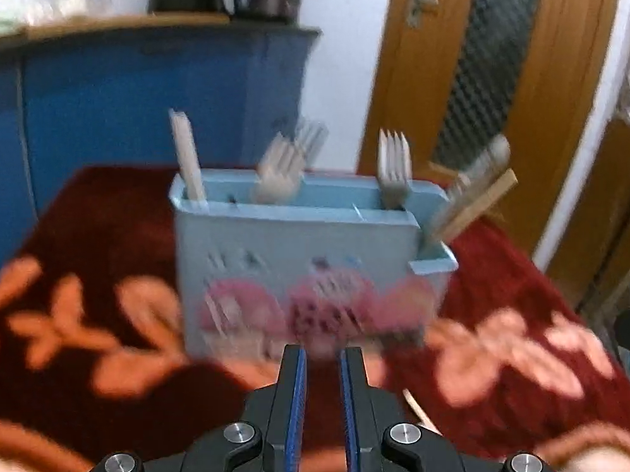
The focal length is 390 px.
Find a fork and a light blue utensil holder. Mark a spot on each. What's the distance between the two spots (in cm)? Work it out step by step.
Fork: pixel (392, 147), depth ≈ 28.2 cm
Light blue utensil holder: pixel (326, 272), depth ≈ 23.4 cm
Difference in the image plane ≈ 10.4 cm
Depth difference = 28.2 - 23.4 = 4.8 cm
Straight-line distance = √(difference in the image plane² + depth difference²) = √(10.4² + 4.8²) = 11.5 cm
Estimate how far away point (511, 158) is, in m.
1.401
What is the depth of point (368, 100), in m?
1.487
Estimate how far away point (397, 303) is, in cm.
26.5
